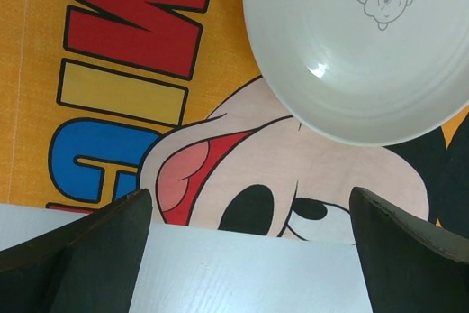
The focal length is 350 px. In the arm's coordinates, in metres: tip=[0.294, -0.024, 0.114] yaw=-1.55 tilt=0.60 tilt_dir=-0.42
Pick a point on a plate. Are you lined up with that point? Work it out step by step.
Plate: at (379, 33)
Where the gripper would land if it went straight down: (210, 135)
Error right in the picture: about 0.116 m
Error up in the picture: about 0.064 m
Picture right, in the arm's axes = (cos(yaw), sin(yaw)) = (cos(-1.55), sin(-1.55)) = (0.021, -1.000)
Picture up, in the arm's axes = (-sin(yaw), cos(yaw)) = (1.000, 0.021)
Move = error right * picture right + error up * picture up = 0.116 * (0.021, -1.000) + 0.064 * (1.000, 0.021) = (0.066, -0.115) m
Goal = tip + move = (0.294, -0.024) + (0.066, -0.115) = (0.360, -0.139) m
Length of the move = sqrt(0.066^2 + (-0.115)^2) = 0.133 m
Lined up (within 0.02 m)? 0.133 >= 0.02, so no
